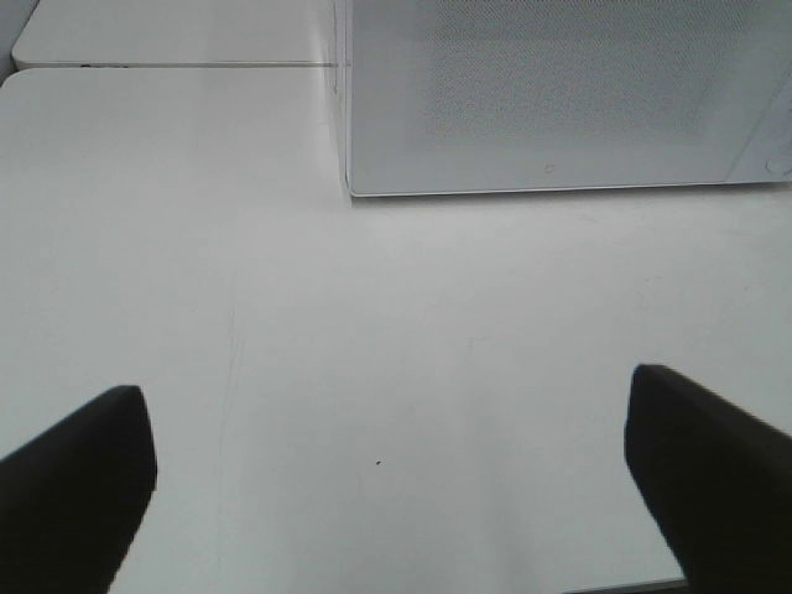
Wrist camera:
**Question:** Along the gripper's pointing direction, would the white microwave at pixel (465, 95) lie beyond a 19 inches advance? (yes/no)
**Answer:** No.

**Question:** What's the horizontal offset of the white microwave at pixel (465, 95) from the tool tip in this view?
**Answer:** Right: 6.2 centimetres.

